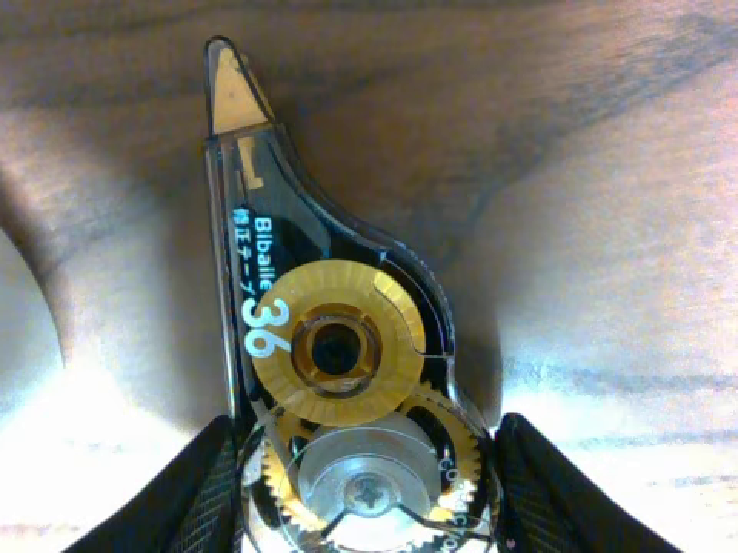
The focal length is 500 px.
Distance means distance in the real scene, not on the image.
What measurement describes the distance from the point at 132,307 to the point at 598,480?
10.4 cm

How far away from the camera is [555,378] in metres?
0.101

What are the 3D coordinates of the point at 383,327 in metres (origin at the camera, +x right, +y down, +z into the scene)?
(0.002, 0.008, 0.078)

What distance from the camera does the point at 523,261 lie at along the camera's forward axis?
9.3cm

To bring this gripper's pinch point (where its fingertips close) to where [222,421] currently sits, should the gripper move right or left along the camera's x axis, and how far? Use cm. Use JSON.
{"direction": "left", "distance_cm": 2.4}

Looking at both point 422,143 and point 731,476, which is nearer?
point 422,143

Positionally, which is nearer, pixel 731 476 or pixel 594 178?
pixel 594 178

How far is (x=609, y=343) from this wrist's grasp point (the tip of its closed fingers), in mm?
53

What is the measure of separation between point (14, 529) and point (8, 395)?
0.053 m

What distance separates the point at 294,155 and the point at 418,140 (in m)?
0.022

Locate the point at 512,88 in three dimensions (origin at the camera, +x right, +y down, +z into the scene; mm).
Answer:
(24, -32, 84)

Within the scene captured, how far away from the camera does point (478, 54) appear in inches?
3.23

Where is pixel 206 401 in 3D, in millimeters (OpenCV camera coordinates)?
(-33, 26, 102)

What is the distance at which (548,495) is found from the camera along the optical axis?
63 millimetres

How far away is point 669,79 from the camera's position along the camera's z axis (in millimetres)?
84

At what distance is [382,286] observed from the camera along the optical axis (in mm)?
77

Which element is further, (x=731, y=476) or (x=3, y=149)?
(x=731, y=476)

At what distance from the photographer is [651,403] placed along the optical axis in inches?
4.07

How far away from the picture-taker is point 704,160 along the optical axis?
8.8cm

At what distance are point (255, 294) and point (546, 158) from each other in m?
0.055

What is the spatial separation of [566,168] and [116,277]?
8.5 cm

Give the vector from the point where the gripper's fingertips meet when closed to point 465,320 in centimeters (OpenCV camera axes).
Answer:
(2.0, -2.6, 0.2)

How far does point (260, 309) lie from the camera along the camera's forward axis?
77 millimetres
